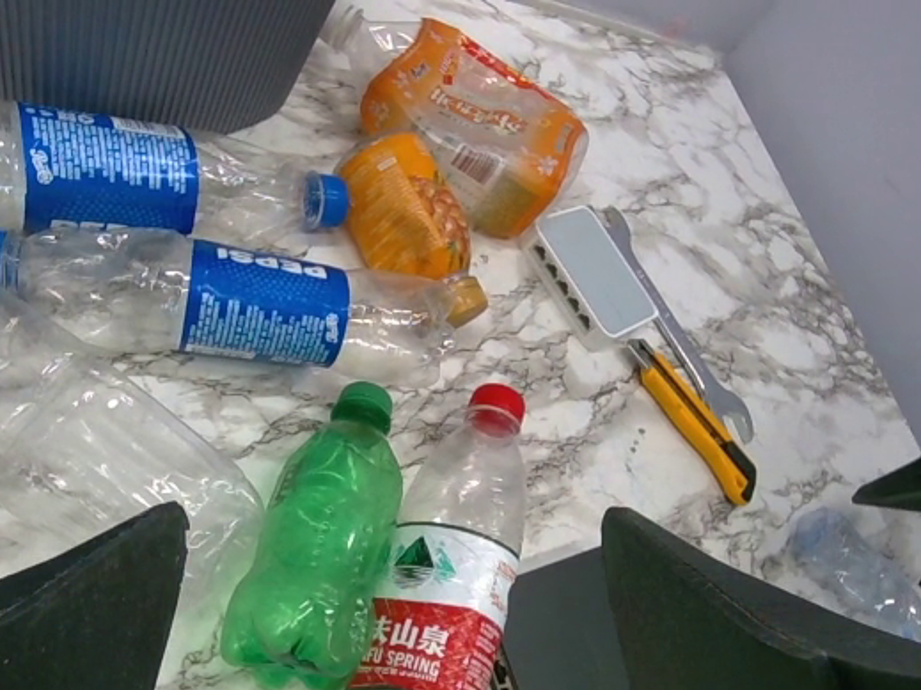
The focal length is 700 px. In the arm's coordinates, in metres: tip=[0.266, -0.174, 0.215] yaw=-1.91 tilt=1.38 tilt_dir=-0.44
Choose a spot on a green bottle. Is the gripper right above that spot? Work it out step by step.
Green bottle: at (299, 616)
Where the gripper would land: (226, 647)
Offset right in the picture ≈ 0.020 m
Offset up in the picture ≈ 0.009 m
Picture right, in the arm's axes = (cos(yaw), sin(yaw)) = (cos(-1.91), sin(-1.91)) = (-0.333, -0.943)
Picture up, in the arm's axes = (-sin(yaw), cos(yaw)) = (0.943, -0.333)
Move = offset right · picture right + offset up · picture up = 0.020 · (-0.333, -0.943) + 0.009 · (0.943, -0.333) = (0.002, -0.022) m
New position = tip + move = (0.266, -0.174) + (0.002, -0.022) = (0.268, -0.196) m
Distance to move = √(0.002² + (-0.022)²) = 0.022 m
Lined up (within 0.02 m)? 0.022 ≥ 0.02, so no
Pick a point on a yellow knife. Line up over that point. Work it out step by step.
Yellow knife: at (673, 394)
Where the gripper would land: (226, 647)
Offset right in the picture ≈ 0.300 m
Offset up in the picture ≈ 0.207 m
Picture right, in the arm's axes = (cos(yaw), sin(yaw)) = (cos(-1.91), sin(-1.91)) = (-0.333, -0.943)
Picture up, in the arm's axes = (-sin(yaw), cos(yaw)) = (0.943, -0.333)
Move = offset right · picture right + offset up · picture up = 0.300 · (-0.333, -0.943) + 0.207 · (0.943, -0.333) = (0.095, -0.352) m
New position = tip + move = (0.266, -0.174) + (0.095, -0.352) = (0.361, -0.526) m
Distance to move = √(0.095² + (-0.352)²) = 0.365 m
Lined up already (within 0.02 m)? 0.365 ≥ 0.02, so no
